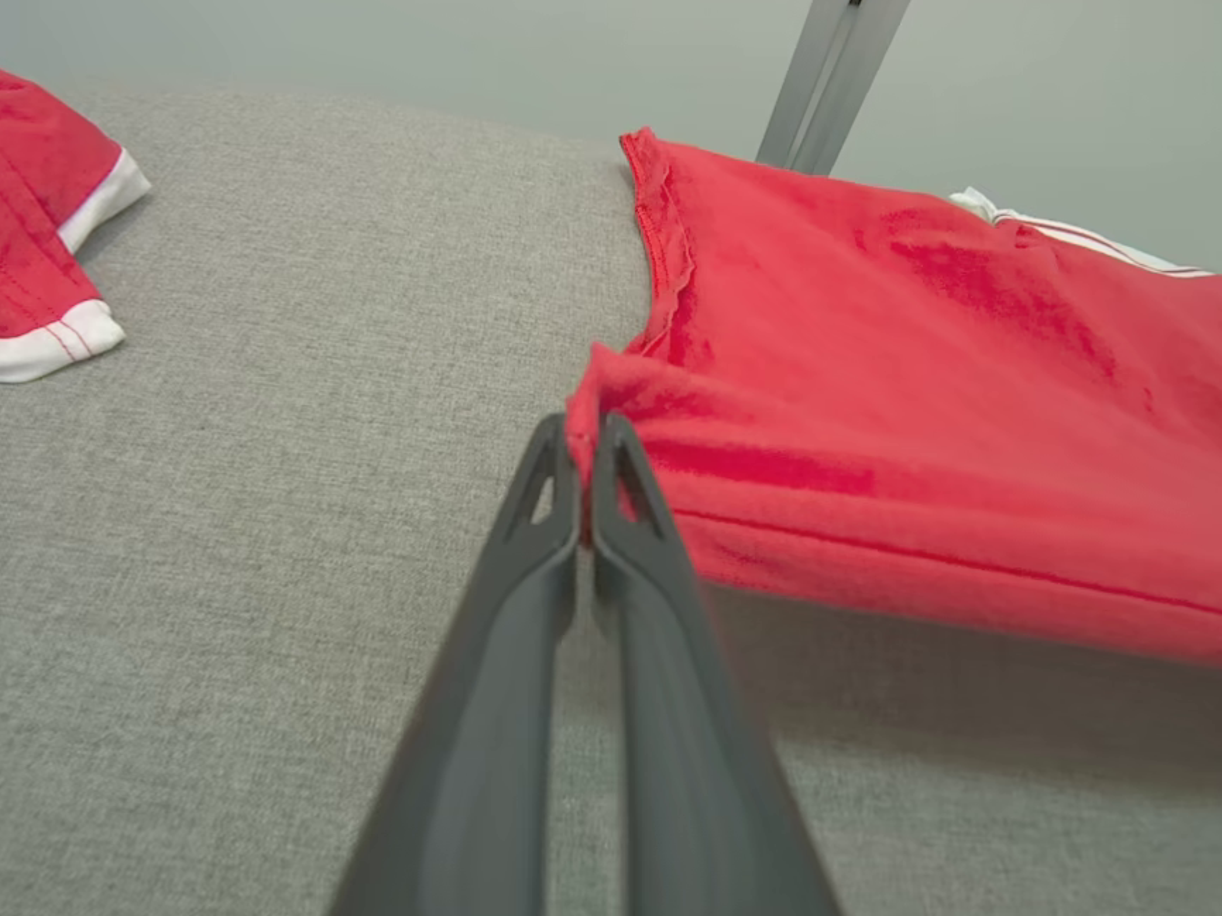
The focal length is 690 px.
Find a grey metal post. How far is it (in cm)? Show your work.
Location: (844, 41)
Endpoints: (805, 15), (886, 52)
Span in pixels = sqrt((886 - 805)**2 + (52 - 15)**2) = 89 px
Real span ~ 8.0 cm
Distance = focal length * real span / span in pixels = 690 * 8.0 / 89 = 62.0 cm
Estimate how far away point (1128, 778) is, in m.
0.17
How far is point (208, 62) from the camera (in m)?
0.67
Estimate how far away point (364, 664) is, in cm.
16.3
